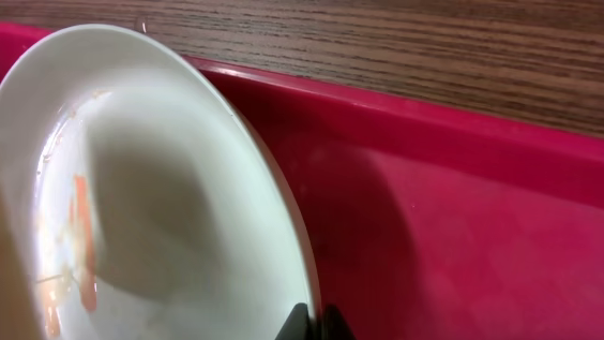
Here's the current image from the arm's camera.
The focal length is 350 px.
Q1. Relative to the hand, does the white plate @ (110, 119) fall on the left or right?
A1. left

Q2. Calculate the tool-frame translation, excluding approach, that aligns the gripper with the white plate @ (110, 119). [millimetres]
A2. 78 mm left, 42 mm up

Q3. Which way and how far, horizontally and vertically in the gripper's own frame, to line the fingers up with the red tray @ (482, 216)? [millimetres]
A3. 49 mm right, 22 mm up

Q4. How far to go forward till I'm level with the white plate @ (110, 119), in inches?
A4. 2.3 in

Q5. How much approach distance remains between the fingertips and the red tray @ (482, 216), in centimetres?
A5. 1.9 cm

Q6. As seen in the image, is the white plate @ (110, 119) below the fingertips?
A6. no

